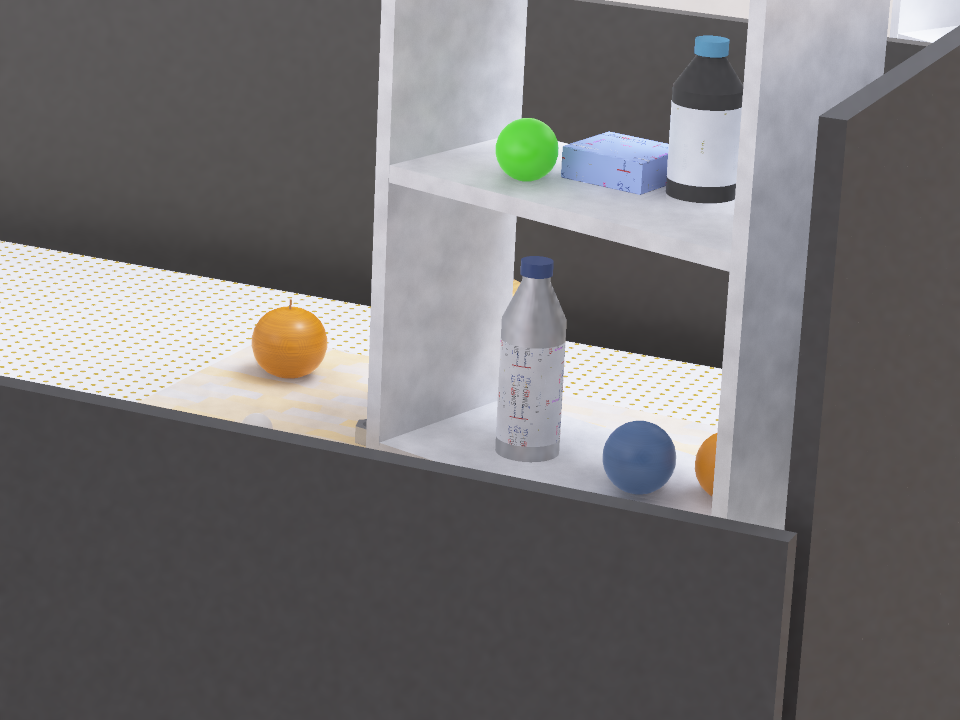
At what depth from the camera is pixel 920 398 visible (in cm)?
230.0

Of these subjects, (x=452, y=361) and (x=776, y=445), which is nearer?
(x=776, y=445)

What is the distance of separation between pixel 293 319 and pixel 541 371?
0.348 metres

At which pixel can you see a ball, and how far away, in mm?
(527,149), 2604 mm

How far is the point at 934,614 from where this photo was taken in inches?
97.49

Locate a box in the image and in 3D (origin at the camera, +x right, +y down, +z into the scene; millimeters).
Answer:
(617, 162), at (122, -176, 2617)

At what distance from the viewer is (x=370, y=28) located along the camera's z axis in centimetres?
320.8

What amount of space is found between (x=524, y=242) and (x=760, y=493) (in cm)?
72.9

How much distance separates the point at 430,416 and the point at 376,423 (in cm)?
7.5

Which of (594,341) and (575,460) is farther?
(594,341)

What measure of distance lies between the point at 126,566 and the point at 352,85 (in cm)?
109.8

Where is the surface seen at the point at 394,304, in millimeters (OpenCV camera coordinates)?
(-79, -51, 2724)

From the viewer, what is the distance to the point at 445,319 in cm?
278.9

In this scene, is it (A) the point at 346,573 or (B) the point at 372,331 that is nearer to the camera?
(A) the point at 346,573

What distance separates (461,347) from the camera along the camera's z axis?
2.819 metres

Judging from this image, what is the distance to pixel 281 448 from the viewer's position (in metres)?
2.162

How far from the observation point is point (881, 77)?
2105mm

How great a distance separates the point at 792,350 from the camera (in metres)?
2.528

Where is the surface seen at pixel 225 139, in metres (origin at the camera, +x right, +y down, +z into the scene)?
(-0.288, -0.249, 3.321)
